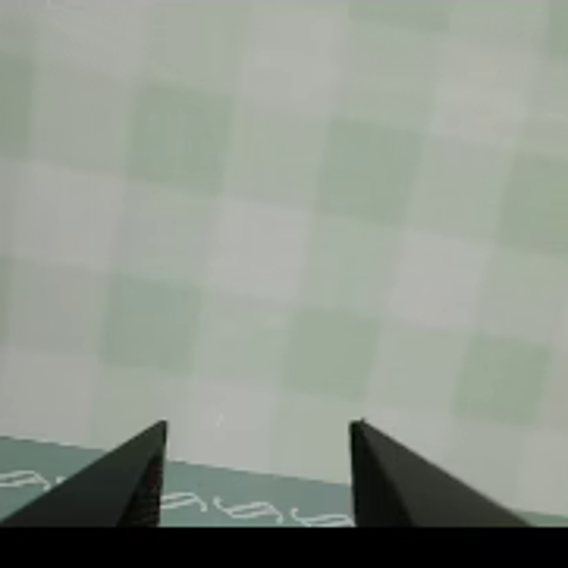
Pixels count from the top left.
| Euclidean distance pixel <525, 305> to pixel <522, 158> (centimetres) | 6.6 |
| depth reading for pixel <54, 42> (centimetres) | 28.6 |
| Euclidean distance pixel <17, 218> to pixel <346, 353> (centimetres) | 15.4 |
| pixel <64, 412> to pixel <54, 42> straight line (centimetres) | 15.6 |
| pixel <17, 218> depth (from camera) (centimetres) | 29.6 |
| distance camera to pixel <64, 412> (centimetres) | 31.4 |
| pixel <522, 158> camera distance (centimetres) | 31.8 |
